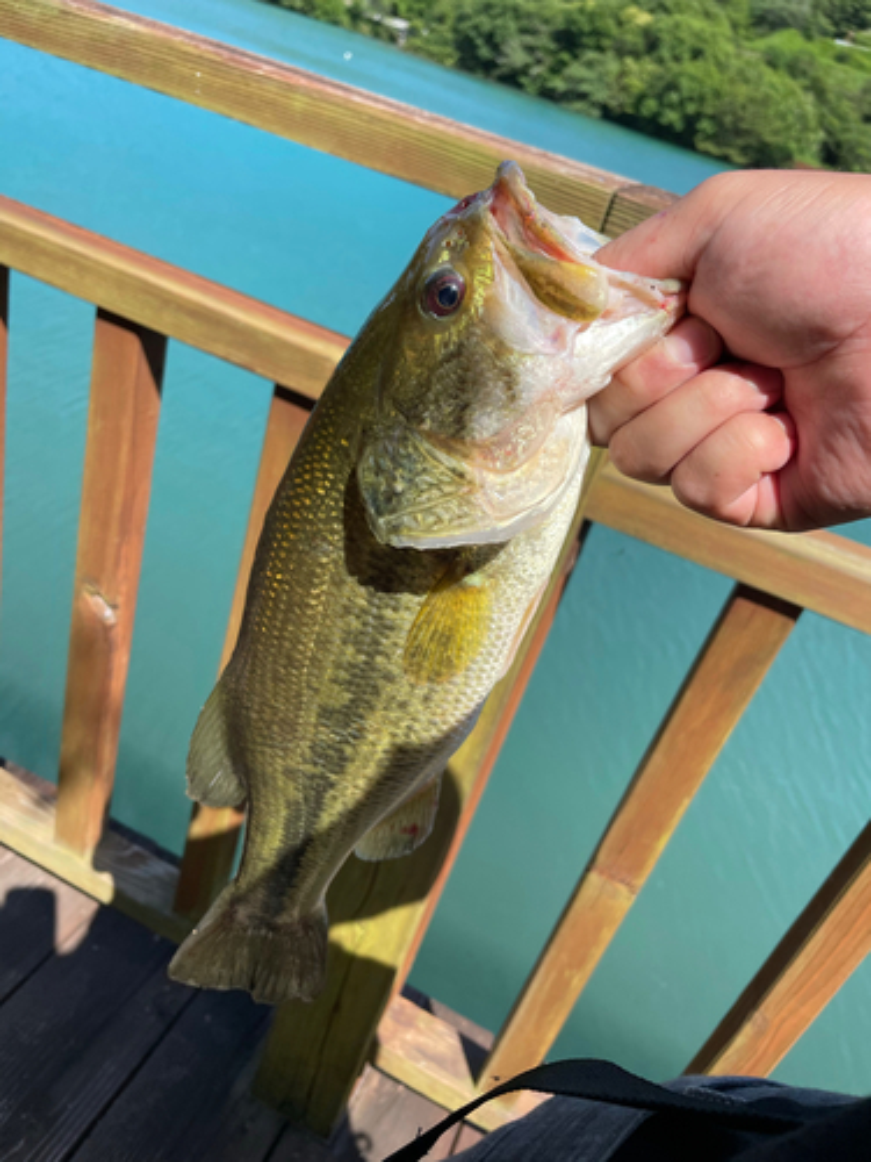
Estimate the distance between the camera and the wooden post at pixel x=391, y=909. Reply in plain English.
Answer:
Along the camera's viewing axis, the wooden post at pixel x=391, y=909 is 91.5 centimeters out.
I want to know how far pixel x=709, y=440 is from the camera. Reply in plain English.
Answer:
From the viewpoint of this photo, pixel x=709, y=440 is 59.9 centimeters away.
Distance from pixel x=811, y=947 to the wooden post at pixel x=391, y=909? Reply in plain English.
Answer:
The wooden post at pixel x=391, y=909 and pixel x=811, y=947 are 35.6 centimeters apart.
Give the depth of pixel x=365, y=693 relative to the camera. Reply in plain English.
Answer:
Seen from the camera, pixel x=365, y=693 lies at a depth of 65.0 centimeters.
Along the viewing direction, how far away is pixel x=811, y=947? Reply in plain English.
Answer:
The estimated depth of pixel x=811, y=947 from the camera is 79.9 centimeters.
